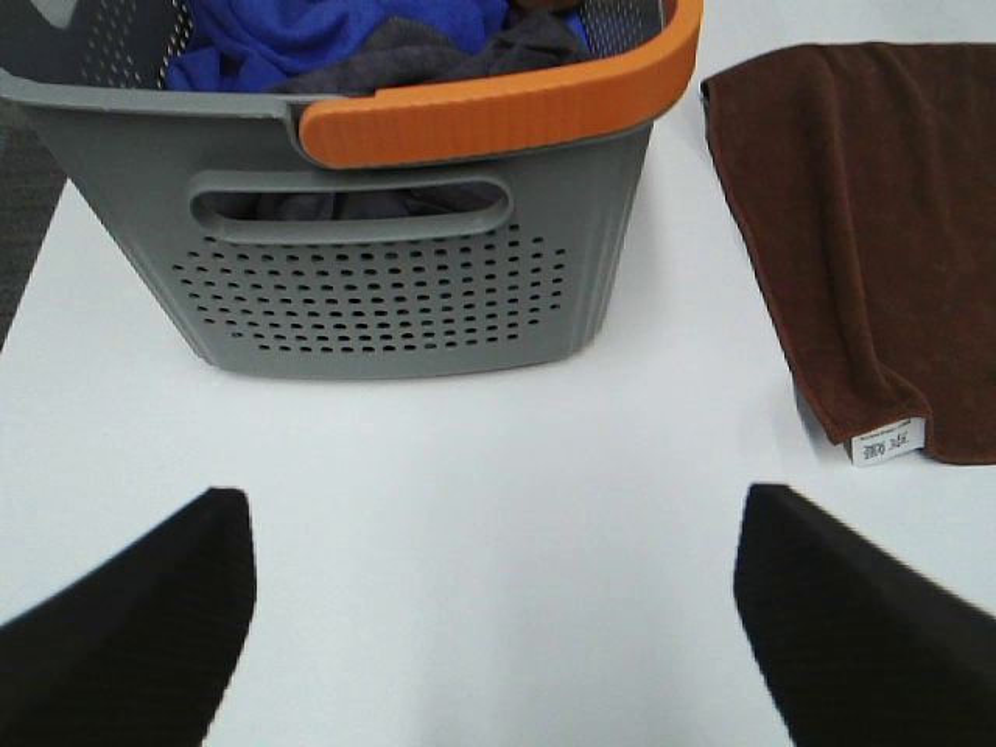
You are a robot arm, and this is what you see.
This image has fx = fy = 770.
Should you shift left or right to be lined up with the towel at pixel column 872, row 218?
right
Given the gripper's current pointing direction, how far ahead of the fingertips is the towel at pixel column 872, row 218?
14.4 inches
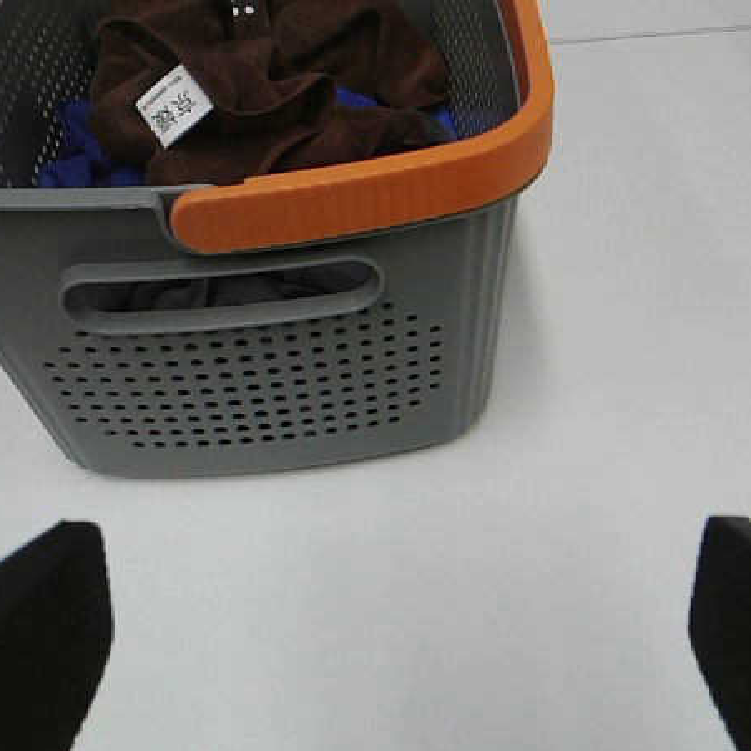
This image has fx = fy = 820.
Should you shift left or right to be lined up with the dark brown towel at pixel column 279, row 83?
left
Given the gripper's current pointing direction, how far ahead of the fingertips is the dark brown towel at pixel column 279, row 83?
14.2 inches
